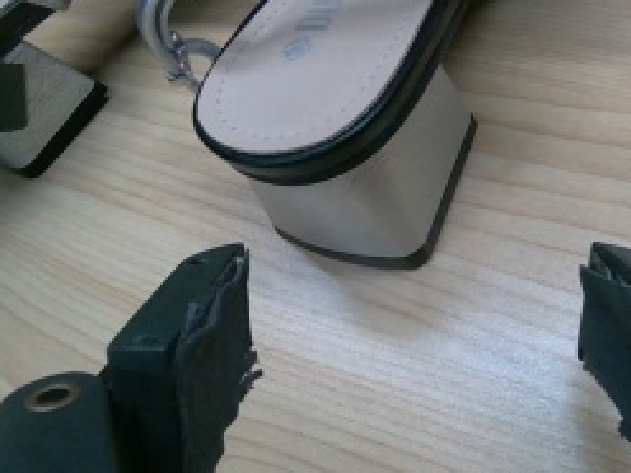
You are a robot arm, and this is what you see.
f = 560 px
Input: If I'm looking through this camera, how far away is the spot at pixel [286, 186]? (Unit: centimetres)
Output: 13.1
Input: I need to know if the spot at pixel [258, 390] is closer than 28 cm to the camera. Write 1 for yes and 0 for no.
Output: 1
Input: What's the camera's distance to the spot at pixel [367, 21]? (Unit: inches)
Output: 5.0
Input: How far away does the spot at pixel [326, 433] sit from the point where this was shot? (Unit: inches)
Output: 5.3
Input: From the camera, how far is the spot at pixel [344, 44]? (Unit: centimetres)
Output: 12.4
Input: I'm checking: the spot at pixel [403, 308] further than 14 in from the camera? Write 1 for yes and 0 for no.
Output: 0
